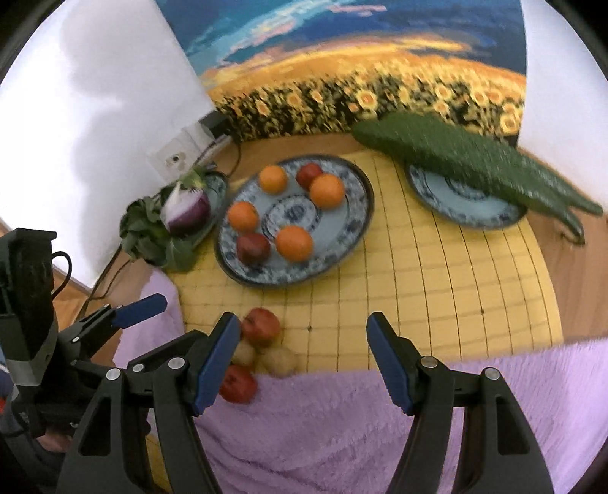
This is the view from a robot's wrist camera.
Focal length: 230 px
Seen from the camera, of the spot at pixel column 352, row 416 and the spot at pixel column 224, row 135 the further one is the spot at pixel column 224, row 135.
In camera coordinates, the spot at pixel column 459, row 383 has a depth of 6.2 centimeters.
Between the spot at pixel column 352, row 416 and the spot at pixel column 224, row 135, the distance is 41.4 centimeters.
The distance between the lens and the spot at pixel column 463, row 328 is 14.1 centimeters.
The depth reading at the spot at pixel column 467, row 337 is 13.7 centimeters.
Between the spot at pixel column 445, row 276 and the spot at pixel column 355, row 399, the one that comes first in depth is the spot at pixel column 355, row 399.
